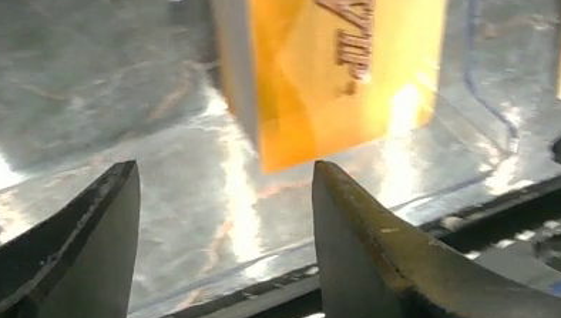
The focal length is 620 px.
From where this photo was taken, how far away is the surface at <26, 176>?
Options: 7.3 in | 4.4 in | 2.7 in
7.3 in
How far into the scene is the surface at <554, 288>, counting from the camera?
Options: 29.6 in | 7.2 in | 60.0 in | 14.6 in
14.6 in
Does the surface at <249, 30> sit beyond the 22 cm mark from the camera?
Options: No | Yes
No
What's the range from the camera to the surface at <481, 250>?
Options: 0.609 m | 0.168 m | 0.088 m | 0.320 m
0.320 m
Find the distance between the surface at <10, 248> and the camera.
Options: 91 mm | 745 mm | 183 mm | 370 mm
91 mm
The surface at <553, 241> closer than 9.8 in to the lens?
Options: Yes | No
Yes
